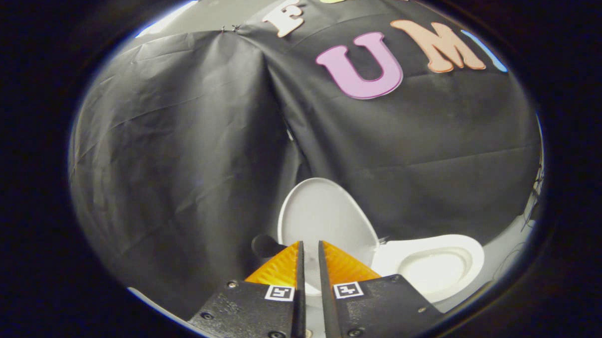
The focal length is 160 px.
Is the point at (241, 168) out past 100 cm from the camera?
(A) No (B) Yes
(A)
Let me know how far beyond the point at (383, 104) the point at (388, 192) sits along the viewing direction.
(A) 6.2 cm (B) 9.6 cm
(B)
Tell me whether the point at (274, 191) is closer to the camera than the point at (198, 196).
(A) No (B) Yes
(A)
